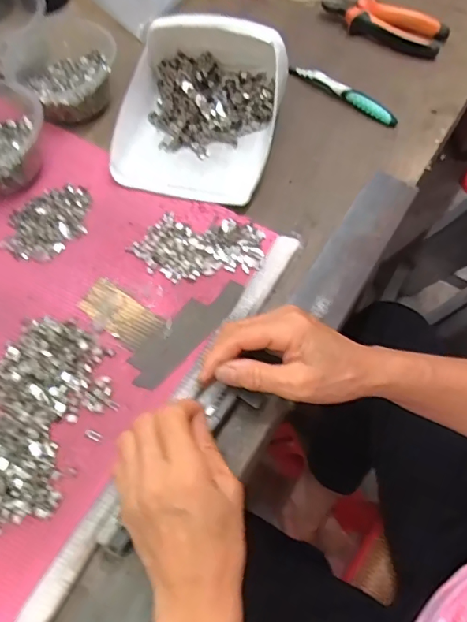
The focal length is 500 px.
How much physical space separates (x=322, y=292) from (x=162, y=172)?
7.96 inches

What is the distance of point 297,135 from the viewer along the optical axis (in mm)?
525

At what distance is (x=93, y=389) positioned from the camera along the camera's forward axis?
39.6 cm

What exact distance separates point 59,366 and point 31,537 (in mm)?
125

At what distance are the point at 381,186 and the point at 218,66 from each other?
0.217 metres

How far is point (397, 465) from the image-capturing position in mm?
567

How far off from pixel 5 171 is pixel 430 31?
1.655 feet

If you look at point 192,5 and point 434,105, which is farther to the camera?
point 192,5

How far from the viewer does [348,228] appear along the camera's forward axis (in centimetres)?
47.4

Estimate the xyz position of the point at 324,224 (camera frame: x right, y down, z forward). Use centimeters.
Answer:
(8.9, -8.5, 48.4)

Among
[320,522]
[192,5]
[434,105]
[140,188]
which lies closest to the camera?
[140,188]

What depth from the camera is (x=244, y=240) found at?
17.94 inches

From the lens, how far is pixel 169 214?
1.549 ft

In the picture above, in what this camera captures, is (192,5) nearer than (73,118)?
No

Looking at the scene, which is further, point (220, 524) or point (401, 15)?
point (401, 15)

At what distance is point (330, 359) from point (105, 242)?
239 mm

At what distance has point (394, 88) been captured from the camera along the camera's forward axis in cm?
55.1

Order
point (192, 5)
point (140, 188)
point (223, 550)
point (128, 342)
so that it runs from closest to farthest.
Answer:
point (223, 550), point (128, 342), point (140, 188), point (192, 5)

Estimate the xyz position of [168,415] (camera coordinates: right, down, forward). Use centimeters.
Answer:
(-4.2, 6.7, 32.1)

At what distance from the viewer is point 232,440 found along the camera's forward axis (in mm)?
393

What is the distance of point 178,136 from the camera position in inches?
20.33

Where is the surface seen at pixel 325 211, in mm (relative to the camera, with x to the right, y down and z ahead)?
(91, -99, 493)

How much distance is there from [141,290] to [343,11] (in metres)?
0.434
